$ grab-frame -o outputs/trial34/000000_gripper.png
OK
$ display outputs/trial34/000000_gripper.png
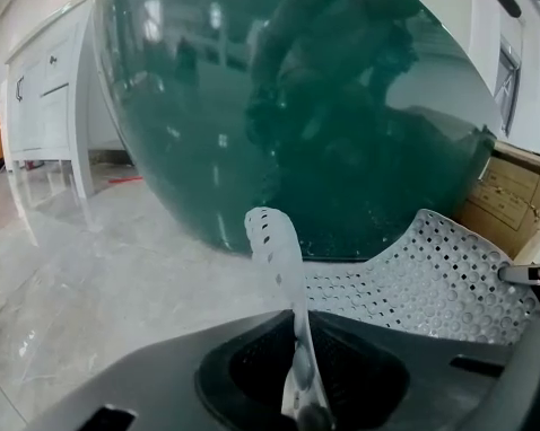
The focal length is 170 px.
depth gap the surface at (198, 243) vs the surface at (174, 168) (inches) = 6
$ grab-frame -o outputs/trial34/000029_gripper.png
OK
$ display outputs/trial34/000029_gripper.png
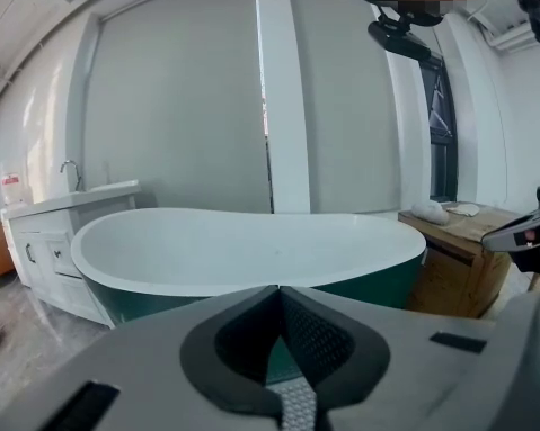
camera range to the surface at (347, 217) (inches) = 35
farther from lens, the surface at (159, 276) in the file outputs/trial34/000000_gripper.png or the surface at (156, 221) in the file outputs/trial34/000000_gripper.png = surface at (156, 221) in the file outputs/trial34/000000_gripper.png
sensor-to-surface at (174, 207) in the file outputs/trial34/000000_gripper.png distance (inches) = 13
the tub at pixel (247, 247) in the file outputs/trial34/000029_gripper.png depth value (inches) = 35
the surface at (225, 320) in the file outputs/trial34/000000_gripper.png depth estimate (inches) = 10
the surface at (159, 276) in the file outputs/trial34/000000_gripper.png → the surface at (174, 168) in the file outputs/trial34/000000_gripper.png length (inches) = 9
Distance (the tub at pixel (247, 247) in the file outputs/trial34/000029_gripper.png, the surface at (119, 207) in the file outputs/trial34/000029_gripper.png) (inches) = 30
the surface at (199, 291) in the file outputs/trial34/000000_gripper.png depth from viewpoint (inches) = 12
